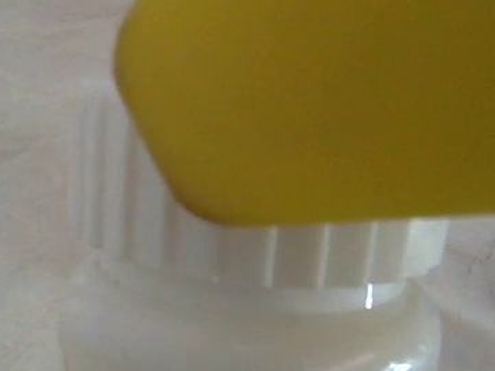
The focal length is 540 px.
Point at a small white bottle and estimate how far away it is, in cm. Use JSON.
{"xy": [250, 368], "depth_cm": 5.2}
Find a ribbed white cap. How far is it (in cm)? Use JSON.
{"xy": [127, 214], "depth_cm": 5.5}
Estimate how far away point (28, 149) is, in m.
0.420
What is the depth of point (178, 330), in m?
0.054
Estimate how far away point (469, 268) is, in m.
0.453
